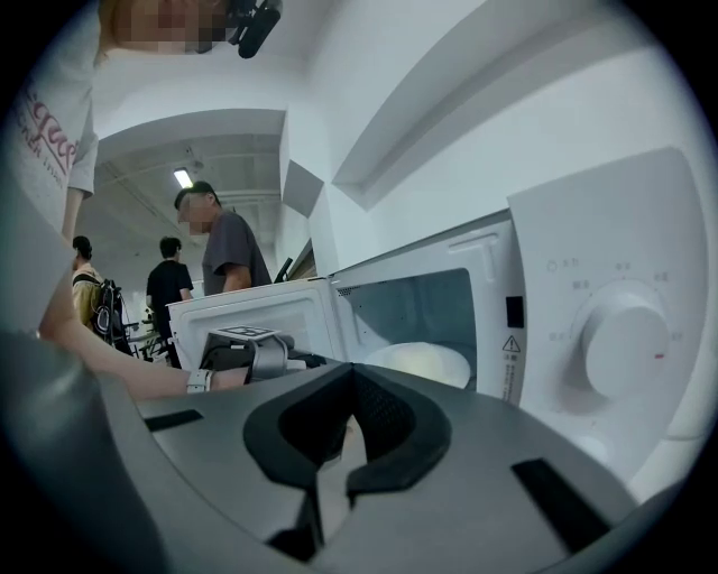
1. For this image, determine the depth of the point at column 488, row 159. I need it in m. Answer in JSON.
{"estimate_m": 0.306}
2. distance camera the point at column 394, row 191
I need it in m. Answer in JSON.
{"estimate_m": 0.624}
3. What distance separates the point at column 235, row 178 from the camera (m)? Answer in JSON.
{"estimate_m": 2.249}
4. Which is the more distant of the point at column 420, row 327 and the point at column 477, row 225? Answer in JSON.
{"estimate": "point at column 420, row 327"}
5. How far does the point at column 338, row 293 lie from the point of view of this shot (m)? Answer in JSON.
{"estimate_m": 0.368}
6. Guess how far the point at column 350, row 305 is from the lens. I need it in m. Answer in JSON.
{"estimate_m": 0.379}
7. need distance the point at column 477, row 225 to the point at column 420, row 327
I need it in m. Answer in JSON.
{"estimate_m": 0.428}
